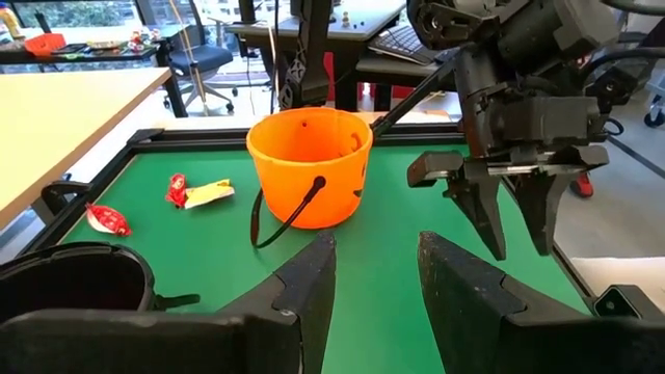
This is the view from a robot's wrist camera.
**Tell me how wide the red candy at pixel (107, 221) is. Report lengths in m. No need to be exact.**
0.04 meters

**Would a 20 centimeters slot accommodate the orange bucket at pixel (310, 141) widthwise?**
yes

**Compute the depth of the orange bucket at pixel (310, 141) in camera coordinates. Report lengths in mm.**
573 millimeters

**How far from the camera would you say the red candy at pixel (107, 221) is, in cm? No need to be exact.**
51 centimeters

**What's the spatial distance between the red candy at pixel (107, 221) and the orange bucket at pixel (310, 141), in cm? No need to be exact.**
34 centimeters

